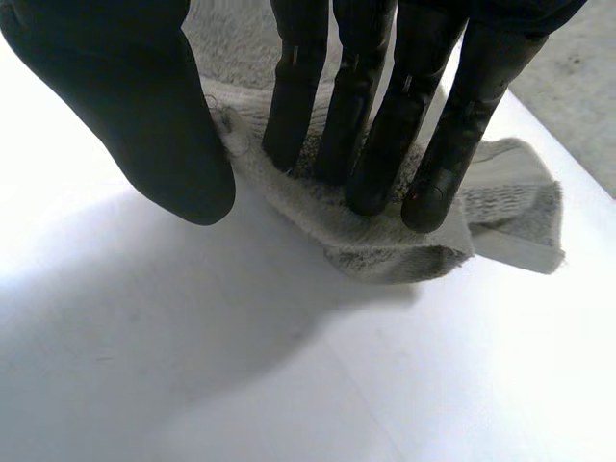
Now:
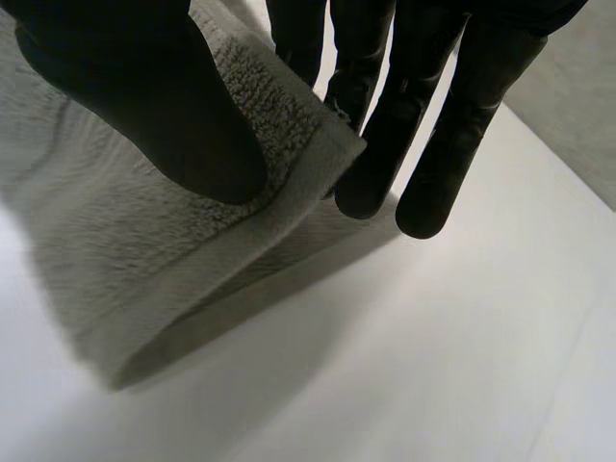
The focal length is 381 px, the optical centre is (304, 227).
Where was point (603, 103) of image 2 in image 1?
out of view
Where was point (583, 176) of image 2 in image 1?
out of view
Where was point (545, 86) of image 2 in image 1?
[606, 120]
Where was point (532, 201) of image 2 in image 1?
[605, 256]
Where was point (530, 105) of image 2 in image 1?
[586, 141]
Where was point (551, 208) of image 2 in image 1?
out of view
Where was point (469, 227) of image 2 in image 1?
[545, 288]
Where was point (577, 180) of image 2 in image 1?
out of view
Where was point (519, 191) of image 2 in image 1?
[589, 242]
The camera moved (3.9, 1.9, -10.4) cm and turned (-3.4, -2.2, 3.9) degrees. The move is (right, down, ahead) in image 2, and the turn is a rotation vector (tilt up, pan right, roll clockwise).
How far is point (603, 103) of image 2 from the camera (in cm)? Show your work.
Same point in image 1: out of view, so can't triangulate
Estimated depth ≈ 53.3 cm
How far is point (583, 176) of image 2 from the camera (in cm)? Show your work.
Same point in image 1: out of view, so can't triangulate
Estimated depth ≈ 58.2 cm
